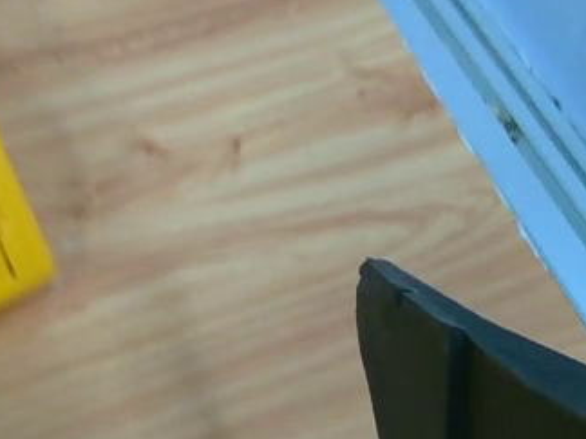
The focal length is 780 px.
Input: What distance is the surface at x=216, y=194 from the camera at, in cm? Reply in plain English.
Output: The distance from the camera to the surface at x=216, y=194 is 34.0cm.
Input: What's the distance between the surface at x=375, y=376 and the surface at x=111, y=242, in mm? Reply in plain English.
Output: The real-world distance between the surface at x=375, y=376 and the surface at x=111, y=242 is approximately 201mm.
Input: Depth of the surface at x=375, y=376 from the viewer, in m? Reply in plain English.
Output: The z-distance from the camera to the surface at x=375, y=376 is 0.143m.
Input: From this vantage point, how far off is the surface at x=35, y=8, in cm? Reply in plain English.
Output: In camera coordinates, the surface at x=35, y=8 has a depth of 37.3cm.
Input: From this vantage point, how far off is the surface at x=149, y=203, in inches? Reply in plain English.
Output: The z-distance from the camera to the surface at x=149, y=203 is 13.1in.
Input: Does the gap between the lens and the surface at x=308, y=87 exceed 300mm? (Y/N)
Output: Y.
